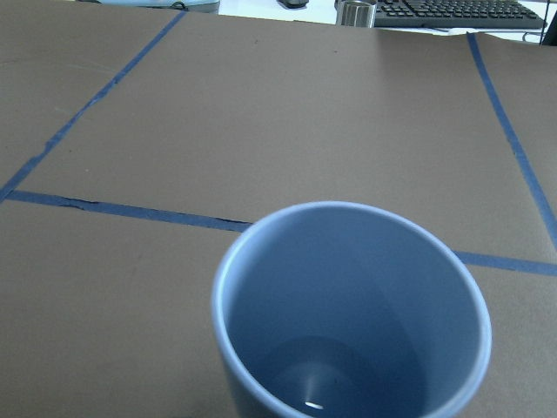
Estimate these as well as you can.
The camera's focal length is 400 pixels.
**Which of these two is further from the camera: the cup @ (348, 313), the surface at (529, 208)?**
the surface at (529, 208)

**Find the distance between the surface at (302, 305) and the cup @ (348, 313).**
2.1cm

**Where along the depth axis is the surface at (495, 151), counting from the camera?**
35.9cm

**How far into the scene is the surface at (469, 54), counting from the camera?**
51.4cm

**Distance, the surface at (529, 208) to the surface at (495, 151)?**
7.3cm

